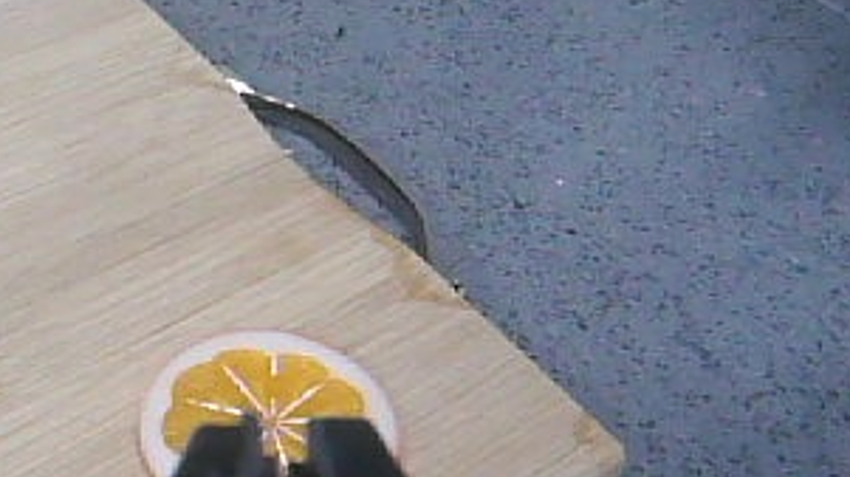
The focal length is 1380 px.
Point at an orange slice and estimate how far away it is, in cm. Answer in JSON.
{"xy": [283, 379], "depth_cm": 32.0}
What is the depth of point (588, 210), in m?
0.395
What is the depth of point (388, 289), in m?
0.347
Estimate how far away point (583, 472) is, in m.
0.310
